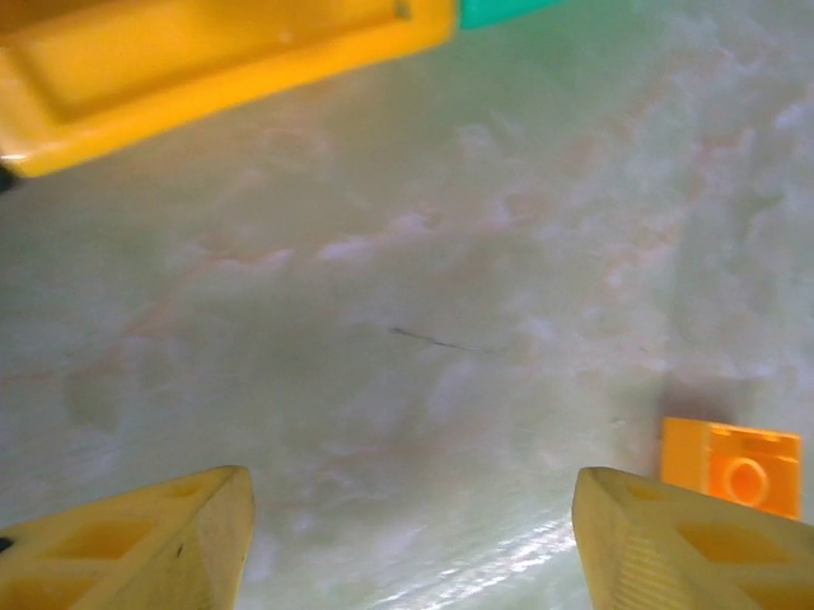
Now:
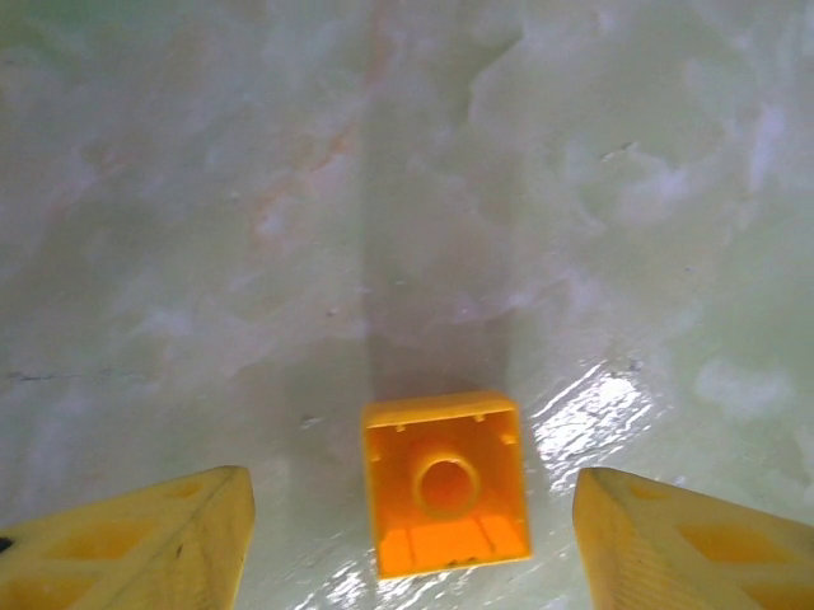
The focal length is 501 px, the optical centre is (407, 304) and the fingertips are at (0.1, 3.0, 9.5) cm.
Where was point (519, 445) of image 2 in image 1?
[799, 463]
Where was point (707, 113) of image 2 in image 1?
out of view
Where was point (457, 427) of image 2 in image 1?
[757, 442]
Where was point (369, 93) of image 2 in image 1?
[687, 208]
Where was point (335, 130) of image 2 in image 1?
[663, 227]
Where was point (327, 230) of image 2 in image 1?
[649, 292]
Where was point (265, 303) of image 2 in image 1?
[602, 331]
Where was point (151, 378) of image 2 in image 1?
[520, 363]
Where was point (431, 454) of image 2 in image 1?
[738, 456]
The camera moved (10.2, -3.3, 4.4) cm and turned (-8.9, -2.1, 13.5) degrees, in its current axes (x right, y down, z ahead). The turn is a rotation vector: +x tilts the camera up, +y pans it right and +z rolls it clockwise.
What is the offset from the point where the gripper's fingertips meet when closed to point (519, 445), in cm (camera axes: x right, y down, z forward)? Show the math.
In image 1: (799, 463)
Lens distortion: small
Corrected for the turn = (799, 463) rotated by (8.9, 2.1, -13.5) degrees = (838, 288)
Shift in x = 838 - 519 = 319 px
Pixels from centre = 838 - 407 = 431 px
Depth = (focal length * move right - pixels from centre * move ahead) / shift = (501 * 10.2 - 431 * 4.4) / 319 = (5110.2 - 1896.4) / 319 = 3213.8 / 319 = 10.1 cm
Right of the camera = (x - centre x) * depth / focal length = (519 - 407) * 10.1 / 501 = 2.3 cm
Down from the camera = (y - centre y) * depth / focal length = (445 - 304) * 10.1 / 501 = 2.8 cm
From the fingertips = (right, down, depth) - fingertips = (2.3, 2.8, 10.1) - (0.1, 3.0, 9.5) = (2.2, -0.2, 0.6) cm
Between the fingers? maybe
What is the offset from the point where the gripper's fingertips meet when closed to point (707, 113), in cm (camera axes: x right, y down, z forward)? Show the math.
In image 1: out of view, so can't triangulate
Depth: about 12.9 cm
Right of the camera = (x - centre x) * depth / focal length = (707 - 407) * 12.9 / 501 = 7.7 cm
Down from the camera = (y - centre y) * depth / focal length = (113 - 304) * 12.9 / 501 = -4.9 cm
From the fingertips = (right, down, depth) - fingertips = (7.7, -4.9, 12.9) - (0.1, 3.0, 9.5) = (7.6, -7.9, 3.4) cm
Between the fingers? no
